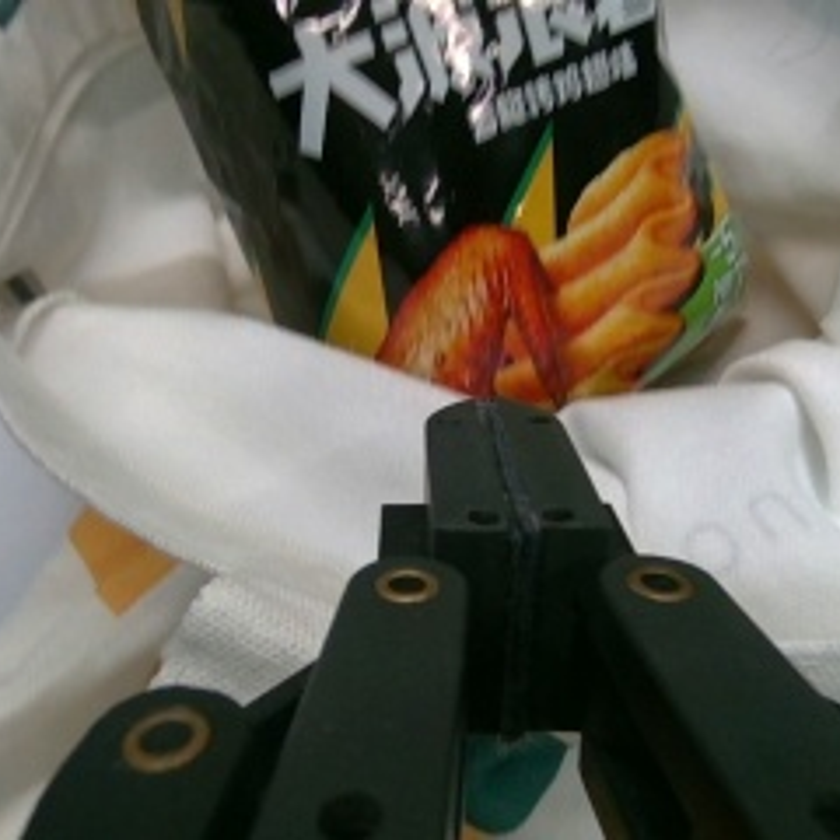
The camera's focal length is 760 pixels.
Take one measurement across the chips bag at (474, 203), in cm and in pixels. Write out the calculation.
Real size ~ 12.2 cm
Edges: (229, 203), (726, 203)
Apparent size = 726 - 229 = 497 px
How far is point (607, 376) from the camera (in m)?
0.184
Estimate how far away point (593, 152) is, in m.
0.168
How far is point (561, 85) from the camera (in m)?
0.162
